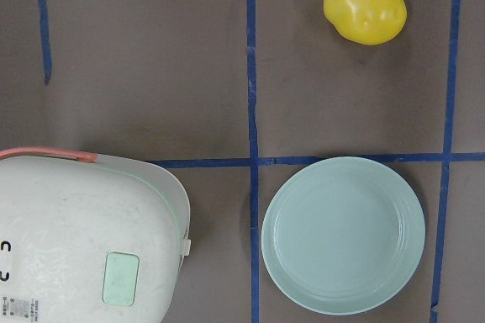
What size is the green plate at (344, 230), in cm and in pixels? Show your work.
Real span: about 20.2 cm
Edge pixels: (261, 235), (424, 235)
Span in the image = 424 - 261 = 163 px
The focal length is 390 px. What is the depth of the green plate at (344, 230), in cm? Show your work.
Distance = focal length * real span / span in the image = 390 * 20.2 / 163 = 48.3 cm
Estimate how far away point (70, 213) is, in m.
0.307
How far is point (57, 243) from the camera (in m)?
0.310
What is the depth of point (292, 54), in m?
0.460
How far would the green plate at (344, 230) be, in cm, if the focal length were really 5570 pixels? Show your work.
Distance = focal length * real span / span in the image = 5570 * 20.2 / 163 = 690.3 cm
